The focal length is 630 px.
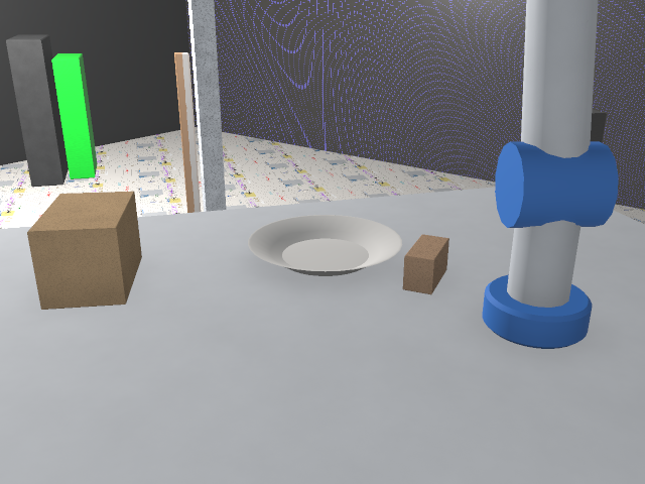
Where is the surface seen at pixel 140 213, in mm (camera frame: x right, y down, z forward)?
(-818, -130, 2882)

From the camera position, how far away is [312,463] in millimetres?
446

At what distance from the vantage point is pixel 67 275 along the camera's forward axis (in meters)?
0.656

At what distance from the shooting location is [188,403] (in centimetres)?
51.4

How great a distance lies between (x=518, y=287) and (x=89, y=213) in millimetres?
454

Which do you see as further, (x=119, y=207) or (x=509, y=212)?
(x=119, y=207)

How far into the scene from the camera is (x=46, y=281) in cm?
65.6

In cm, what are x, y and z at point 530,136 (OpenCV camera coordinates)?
(18.8, -9.5, 55.7)

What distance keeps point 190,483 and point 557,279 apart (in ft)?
1.207

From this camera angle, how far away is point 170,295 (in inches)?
27.36

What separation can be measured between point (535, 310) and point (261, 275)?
12.50 inches

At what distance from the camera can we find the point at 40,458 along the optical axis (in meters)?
0.457

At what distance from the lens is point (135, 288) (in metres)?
0.712

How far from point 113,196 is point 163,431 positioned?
349 mm

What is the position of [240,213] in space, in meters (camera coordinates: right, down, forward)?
(-0.123, -0.043, 0.953)

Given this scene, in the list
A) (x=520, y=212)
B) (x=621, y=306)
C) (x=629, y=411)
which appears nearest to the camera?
(x=629, y=411)

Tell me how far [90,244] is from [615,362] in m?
0.522

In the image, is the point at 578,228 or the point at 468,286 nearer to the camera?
the point at 578,228

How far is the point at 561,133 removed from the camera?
54.0cm

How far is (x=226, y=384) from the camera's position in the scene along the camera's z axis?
1.764 ft

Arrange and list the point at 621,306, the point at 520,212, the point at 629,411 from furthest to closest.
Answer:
the point at 621,306 → the point at 520,212 → the point at 629,411

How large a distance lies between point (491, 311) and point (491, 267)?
0.540 ft

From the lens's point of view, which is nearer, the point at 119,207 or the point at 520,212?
the point at 520,212
